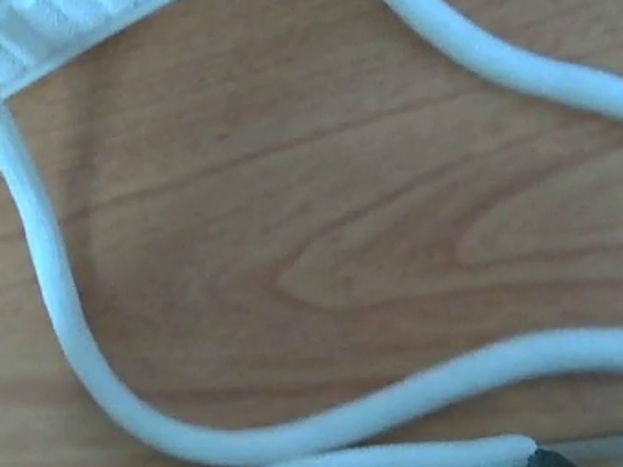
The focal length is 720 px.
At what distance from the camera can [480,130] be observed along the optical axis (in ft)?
0.343

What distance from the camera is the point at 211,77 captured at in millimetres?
110

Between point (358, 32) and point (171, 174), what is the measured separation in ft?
0.116

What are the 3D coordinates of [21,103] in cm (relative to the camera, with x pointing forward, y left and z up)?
(11.5, 4.8, 2.2)

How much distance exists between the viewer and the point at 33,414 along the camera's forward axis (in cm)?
11.0

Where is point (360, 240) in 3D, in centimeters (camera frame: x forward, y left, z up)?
(10.6, -0.7, -0.1)

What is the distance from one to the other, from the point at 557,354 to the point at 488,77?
0.128ft

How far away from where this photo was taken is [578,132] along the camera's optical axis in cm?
10.3

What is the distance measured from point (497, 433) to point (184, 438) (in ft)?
0.145

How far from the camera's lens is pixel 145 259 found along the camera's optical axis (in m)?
0.110

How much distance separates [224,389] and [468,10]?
66 millimetres

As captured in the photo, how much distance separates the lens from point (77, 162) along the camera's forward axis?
113 mm

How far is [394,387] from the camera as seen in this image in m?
0.101

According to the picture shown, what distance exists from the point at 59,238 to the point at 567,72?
3.01 inches

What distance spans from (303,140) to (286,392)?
0.037 meters

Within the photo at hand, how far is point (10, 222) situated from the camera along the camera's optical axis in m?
0.114

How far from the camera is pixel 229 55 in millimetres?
110

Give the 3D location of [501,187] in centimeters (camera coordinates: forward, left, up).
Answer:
(10.4, -2.6, 0.6)
